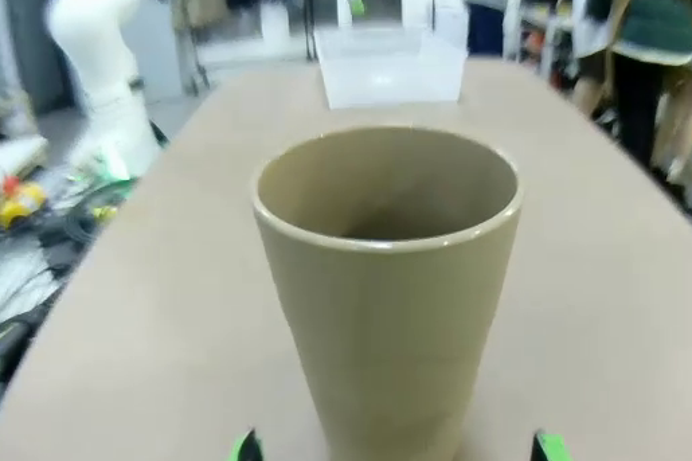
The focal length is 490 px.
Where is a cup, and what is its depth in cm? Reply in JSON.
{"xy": [386, 297], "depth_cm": 13.0}
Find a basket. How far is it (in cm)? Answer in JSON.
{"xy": [388, 70], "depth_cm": 62.5}
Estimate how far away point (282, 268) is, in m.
0.139
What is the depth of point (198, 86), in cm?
354.7
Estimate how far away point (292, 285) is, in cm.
14.1
